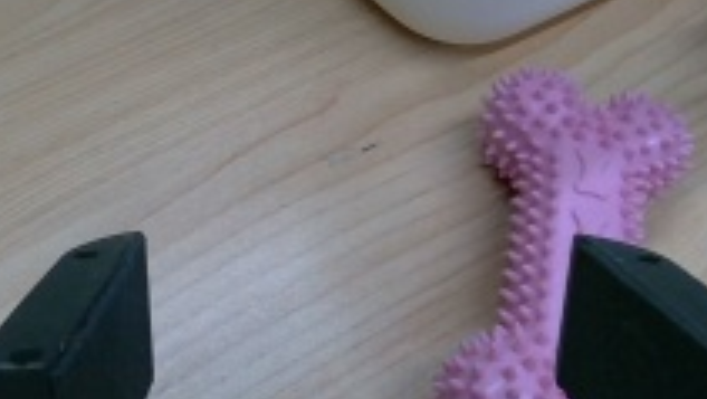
<question>Out of the spot at pixel (407, 226) and the spot at pixel (594, 350), which is closer in?</question>
<answer>In this photo, of the spot at pixel (407, 226) and the spot at pixel (594, 350), the one closer to the camera is the spot at pixel (594, 350).</answer>
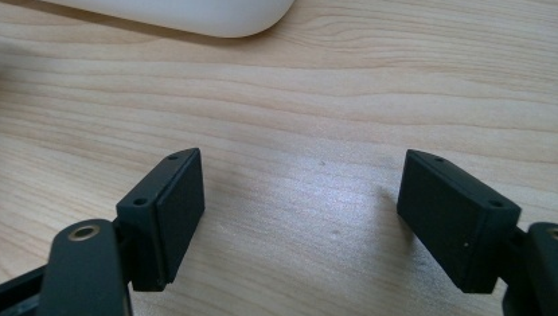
<question>Out of the spot at pixel (188, 188) and the spot at pixel (14, 12), which is closer in?</question>
<answer>In this photo, of the spot at pixel (188, 188) and the spot at pixel (14, 12), the one closer to the camera is the spot at pixel (188, 188).</answer>
